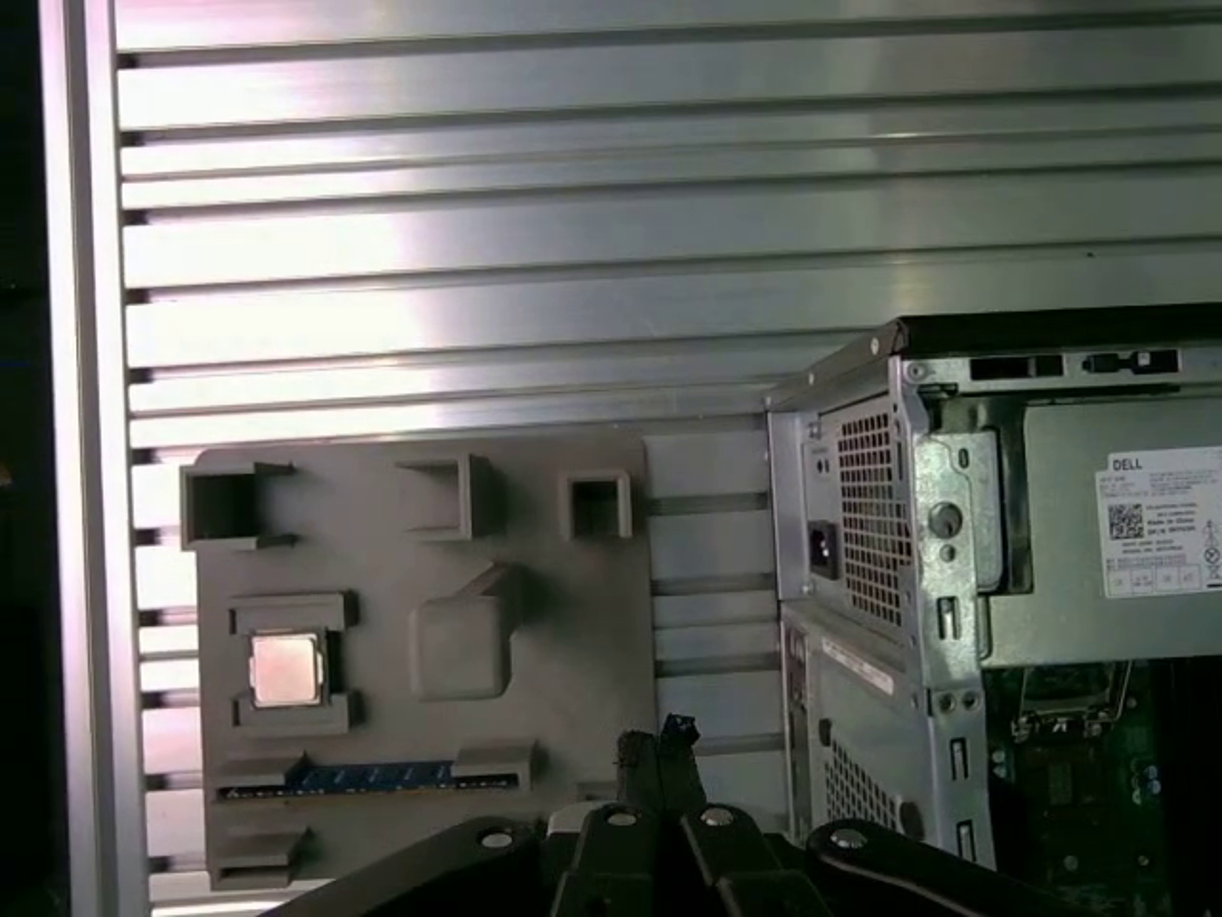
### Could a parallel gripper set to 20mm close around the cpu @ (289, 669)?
no

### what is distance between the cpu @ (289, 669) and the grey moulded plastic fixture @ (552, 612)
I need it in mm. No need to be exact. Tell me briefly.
Looks like 125mm.

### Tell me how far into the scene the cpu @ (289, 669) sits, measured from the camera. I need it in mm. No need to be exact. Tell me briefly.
Roughly 350mm.

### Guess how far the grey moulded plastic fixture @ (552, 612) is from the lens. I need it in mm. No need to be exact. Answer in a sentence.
That's 368mm.

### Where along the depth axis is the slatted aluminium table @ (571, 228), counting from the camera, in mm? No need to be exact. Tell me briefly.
380mm, roughly.

